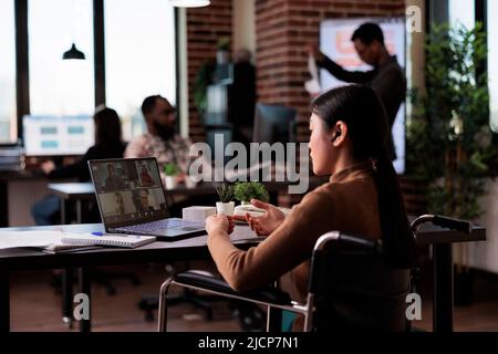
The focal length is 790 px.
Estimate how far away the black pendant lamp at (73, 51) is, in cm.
568.4
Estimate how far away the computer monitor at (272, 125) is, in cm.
446.1
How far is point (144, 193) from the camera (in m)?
2.54
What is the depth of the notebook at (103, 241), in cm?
218.8
